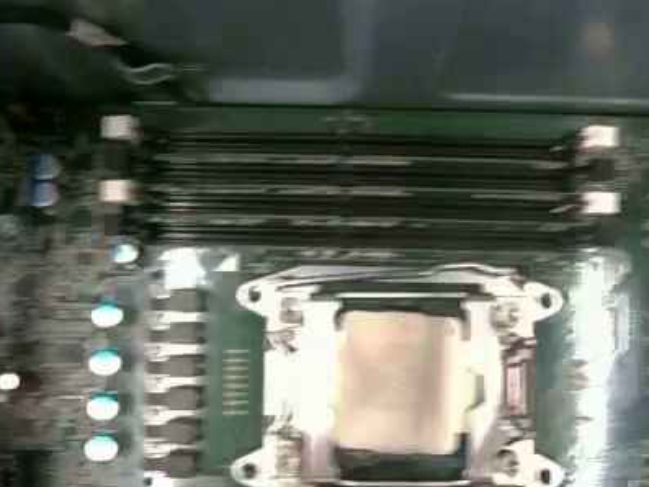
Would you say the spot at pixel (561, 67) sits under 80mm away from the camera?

no

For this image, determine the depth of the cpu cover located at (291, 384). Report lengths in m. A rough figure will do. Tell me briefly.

The distance from the camera to the cpu cover located at (291, 384) is 0.20m.

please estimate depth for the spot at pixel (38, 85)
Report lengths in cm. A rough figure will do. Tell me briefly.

The spot at pixel (38, 85) is at a depth of 21cm.

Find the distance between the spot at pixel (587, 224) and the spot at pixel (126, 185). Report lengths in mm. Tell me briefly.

The 3D distance between the spot at pixel (587, 224) and the spot at pixel (126, 185) comes to 142mm.

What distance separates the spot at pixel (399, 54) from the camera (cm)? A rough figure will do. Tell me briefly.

The spot at pixel (399, 54) has a depth from the camera of 19cm.

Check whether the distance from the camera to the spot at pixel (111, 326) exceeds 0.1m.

yes

